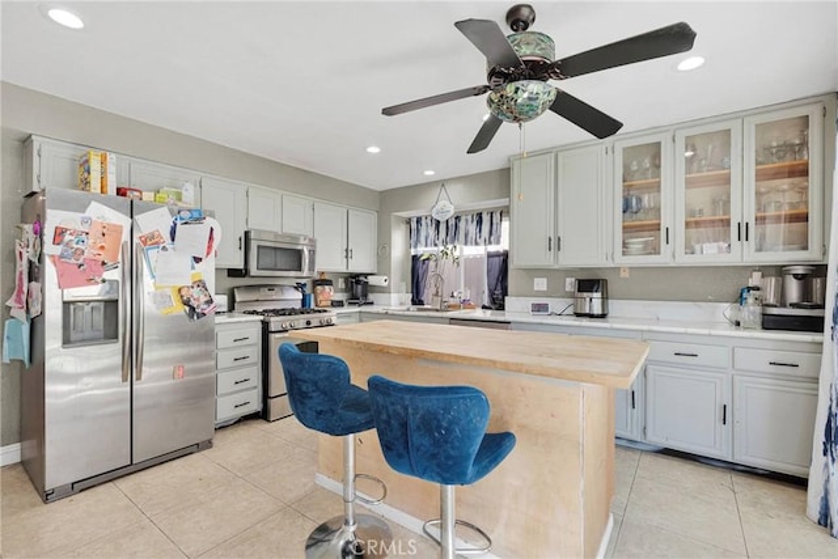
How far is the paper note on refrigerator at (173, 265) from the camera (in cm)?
267.0
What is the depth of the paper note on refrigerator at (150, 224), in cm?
260.0
